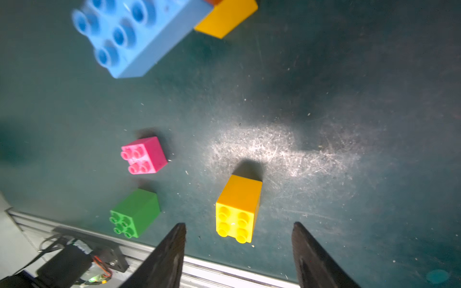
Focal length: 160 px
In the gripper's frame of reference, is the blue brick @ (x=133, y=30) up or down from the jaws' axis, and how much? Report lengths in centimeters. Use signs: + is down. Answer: -9.8
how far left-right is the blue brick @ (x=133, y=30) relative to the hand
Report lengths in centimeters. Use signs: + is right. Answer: -4.9
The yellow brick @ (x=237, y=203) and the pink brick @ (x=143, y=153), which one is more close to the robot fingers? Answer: yellow brick
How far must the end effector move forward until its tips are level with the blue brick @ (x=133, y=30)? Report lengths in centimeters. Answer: 2.9
